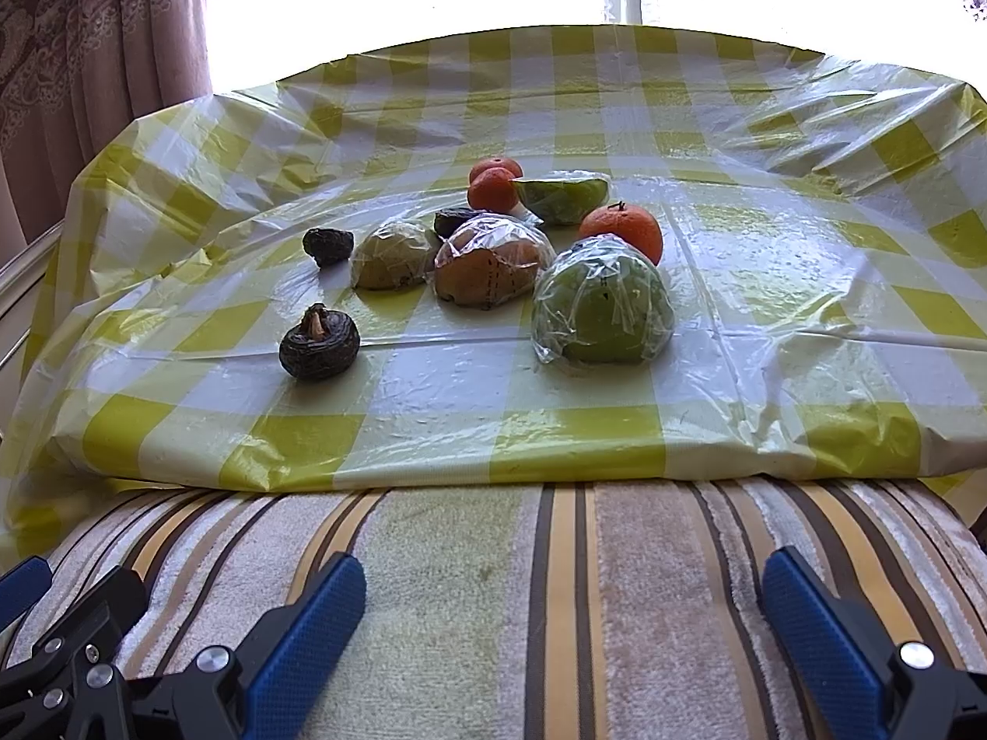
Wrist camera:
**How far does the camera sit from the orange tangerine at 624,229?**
approx. 22.2 cm

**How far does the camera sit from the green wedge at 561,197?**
approx. 27.6 cm

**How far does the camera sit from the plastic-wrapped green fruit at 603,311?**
approx. 18.3 cm

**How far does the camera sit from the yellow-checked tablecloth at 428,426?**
approx. 17.5 cm

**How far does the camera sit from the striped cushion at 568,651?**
approx. 10.3 cm

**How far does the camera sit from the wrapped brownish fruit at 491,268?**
approx. 22.3 cm

